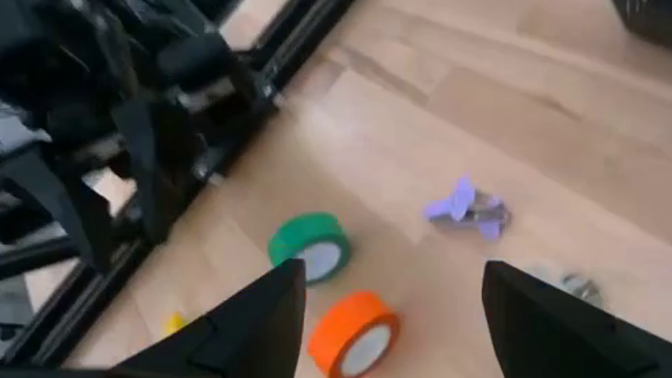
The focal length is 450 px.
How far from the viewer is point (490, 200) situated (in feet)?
1.014

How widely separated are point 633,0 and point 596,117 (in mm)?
74

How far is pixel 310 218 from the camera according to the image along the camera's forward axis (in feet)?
1.090

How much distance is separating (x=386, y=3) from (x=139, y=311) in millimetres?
407

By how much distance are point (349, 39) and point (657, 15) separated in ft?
0.911

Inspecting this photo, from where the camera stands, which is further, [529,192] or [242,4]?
[242,4]

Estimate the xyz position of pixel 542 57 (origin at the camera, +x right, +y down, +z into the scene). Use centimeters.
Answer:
(16.0, -10.2, 34.5)

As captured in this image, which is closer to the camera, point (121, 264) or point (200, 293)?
point (200, 293)

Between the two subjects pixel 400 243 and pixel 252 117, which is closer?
pixel 400 243

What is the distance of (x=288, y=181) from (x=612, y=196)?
272mm

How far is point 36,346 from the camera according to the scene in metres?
0.514

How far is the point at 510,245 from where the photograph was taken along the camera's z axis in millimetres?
298

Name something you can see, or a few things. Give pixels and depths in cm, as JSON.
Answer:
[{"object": "green roll", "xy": [308, 246], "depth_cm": 32.6}]

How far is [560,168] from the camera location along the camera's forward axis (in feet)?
0.988

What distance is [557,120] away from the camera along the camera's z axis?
1.039 ft

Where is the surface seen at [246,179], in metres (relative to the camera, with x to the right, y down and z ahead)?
(-0.091, -0.009, 0.467)

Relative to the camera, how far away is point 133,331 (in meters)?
0.462

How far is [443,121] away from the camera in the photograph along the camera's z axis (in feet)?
1.209
